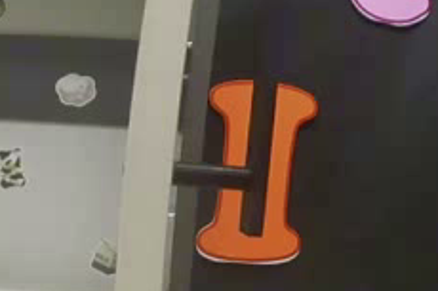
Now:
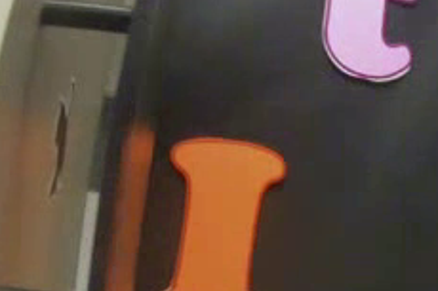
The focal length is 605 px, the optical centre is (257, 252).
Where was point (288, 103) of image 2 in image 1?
[317, 47]
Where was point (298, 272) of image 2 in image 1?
[331, 206]
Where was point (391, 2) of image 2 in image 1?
out of view
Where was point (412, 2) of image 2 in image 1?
out of view
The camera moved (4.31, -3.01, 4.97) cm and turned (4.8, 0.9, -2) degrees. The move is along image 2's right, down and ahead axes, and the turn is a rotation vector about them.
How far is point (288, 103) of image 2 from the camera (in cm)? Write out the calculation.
Same point in image 1: (317, 47)
Lens distortion: too large to triangulate
Estimated depth ≈ 86.5 cm
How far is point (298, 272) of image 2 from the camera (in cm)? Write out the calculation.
Same point in image 1: (331, 206)
Lens distortion: too large to triangulate
Estimated depth ≈ 86.2 cm
